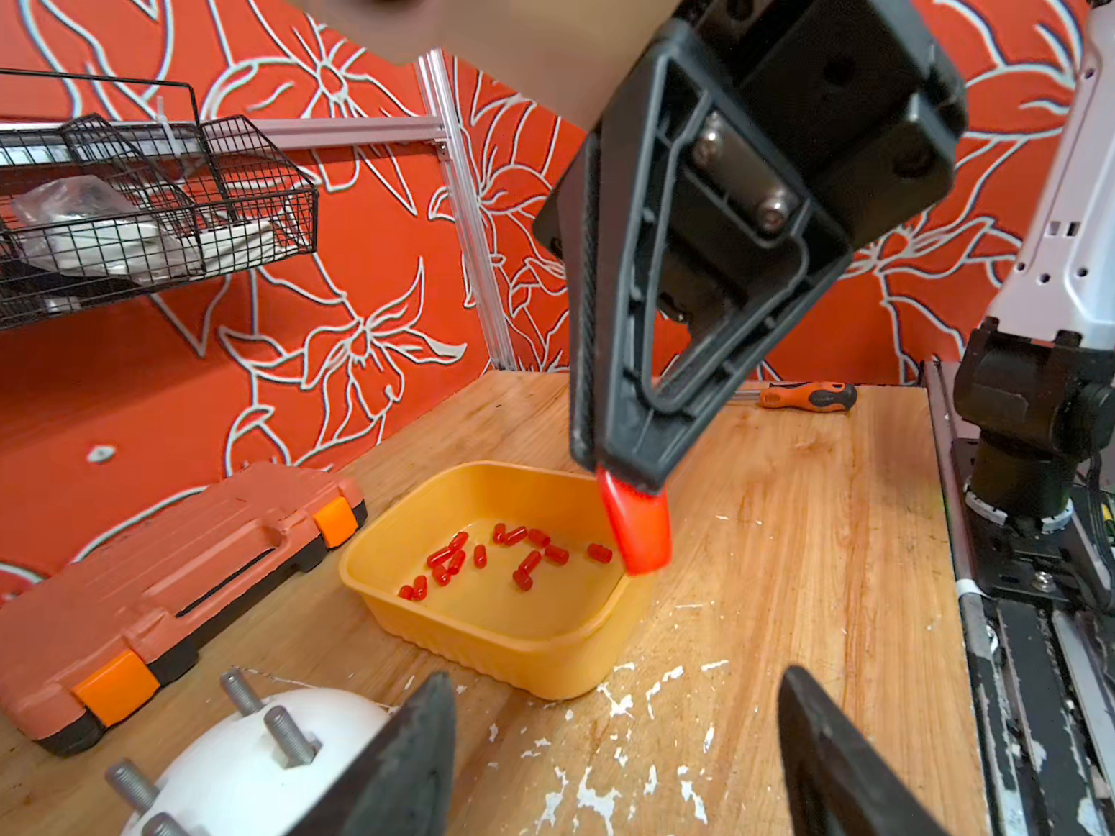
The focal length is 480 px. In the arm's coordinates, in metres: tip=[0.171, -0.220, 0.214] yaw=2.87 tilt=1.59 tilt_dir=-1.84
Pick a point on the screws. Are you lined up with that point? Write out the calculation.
Screws: at (288, 735)
Going straight down, the gripper lands: below the image
Gap right in the image ≈ -0.146 m
Gap up in the image ≈ 0.059 m
Image right, in the arm's axes = (cos(yaw), sin(yaw)) = (cos(2.87), sin(2.87)) = (-0.963, 0.268)
Image up, in the arm's axes = (-sin(yaw), cos(yaw)) = (-0.268, -0.963)
Move = gap right · image right + gap up · image up = -0.146 · (-0.963, 0.268) + 0.059 · (-0.268, -0.963) = (0.125, -0.096) m
Goal = tip + move = (0.171, -0.220) + (0.125, -0.096) = (0.296, -0.316) m
Distance to move = √(0.125² + (-0.096)²) = 0.158 m
Lined up (within 0.02 m)? 0.158 ≥ 0.02, so no
